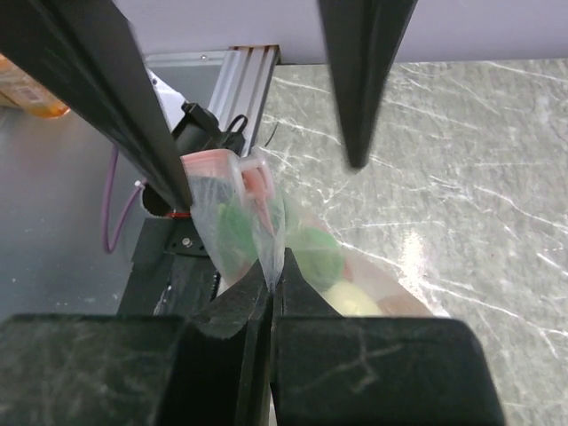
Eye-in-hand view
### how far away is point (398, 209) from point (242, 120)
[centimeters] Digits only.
27.6

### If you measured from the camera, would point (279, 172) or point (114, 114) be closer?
point (114, 114)

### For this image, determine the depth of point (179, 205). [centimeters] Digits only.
12.4

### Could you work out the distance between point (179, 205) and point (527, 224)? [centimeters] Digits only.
42.7

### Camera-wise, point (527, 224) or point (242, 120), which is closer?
point (527, 224)

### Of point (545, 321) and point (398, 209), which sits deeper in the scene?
point (398, 209)

